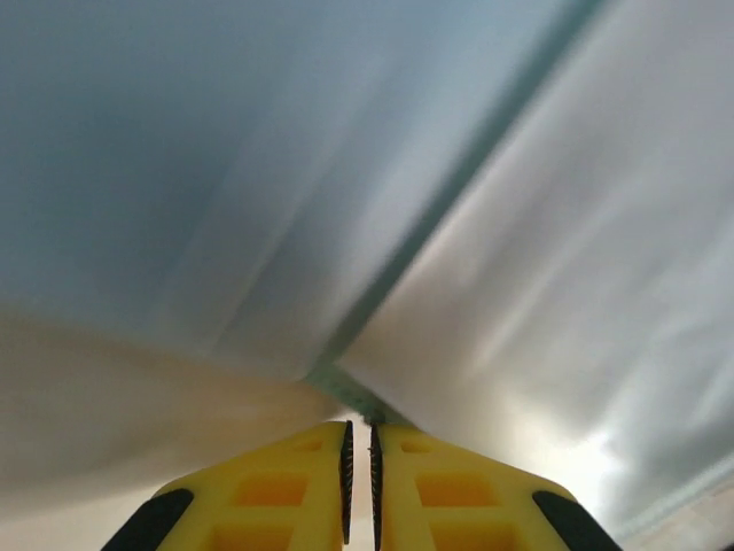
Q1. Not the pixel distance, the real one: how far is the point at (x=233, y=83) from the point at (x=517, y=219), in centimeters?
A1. 6.6 cm.

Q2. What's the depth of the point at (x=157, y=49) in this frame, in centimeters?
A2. 6.0 cm.

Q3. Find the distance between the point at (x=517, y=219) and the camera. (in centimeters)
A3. 10.1 cm.

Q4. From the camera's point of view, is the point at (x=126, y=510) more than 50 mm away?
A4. Yes.

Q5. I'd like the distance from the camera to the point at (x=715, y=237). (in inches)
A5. 5.2 in.

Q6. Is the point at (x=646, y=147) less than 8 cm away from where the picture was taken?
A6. No.

